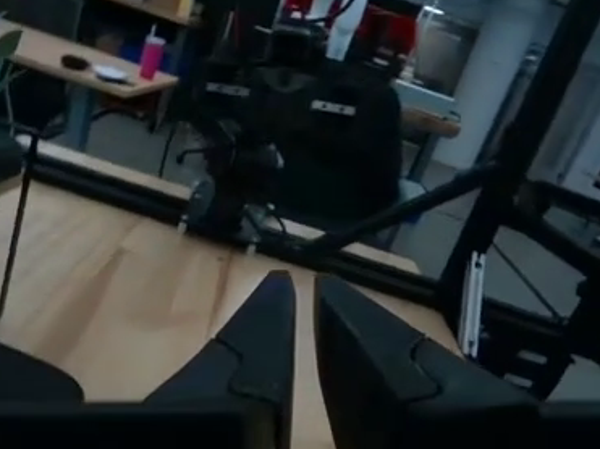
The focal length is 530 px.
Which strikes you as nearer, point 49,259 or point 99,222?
point 49,259

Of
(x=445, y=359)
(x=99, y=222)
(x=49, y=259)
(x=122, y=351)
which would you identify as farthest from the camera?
(x=99, y=222)

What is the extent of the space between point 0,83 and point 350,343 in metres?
0.578

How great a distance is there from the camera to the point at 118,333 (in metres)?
0.502

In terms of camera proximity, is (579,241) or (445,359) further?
(579,241)

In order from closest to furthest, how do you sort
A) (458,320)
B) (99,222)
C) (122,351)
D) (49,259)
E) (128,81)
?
(122,351) → (49,259) → (99,222) → (458,320) → (128,81)

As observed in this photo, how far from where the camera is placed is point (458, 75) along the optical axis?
469.3 centimetres

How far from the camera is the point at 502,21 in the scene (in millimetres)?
4604

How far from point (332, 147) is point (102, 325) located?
1.498 meters

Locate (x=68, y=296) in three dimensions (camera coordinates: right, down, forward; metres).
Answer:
(-0.240, 0.075, 0.524)

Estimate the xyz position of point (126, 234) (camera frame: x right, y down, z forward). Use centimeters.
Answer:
(-23.6, 1.4, 69.6)

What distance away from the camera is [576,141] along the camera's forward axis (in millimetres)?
4884

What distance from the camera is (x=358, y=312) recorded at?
0.284 ft

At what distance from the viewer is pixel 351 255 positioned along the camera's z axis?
2.847 ft

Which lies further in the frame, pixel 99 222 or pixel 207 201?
pixel 207 201

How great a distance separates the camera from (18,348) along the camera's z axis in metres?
0.432

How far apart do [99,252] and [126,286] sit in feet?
0.254

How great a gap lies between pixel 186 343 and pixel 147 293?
93mm

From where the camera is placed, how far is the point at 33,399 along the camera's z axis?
1.211 ft

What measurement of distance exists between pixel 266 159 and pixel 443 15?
14.301ft

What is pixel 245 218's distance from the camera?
0.827 metres

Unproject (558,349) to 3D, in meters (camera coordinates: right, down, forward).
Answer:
(0.402, 0.196, 0.856)

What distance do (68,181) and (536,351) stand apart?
0.770 metres
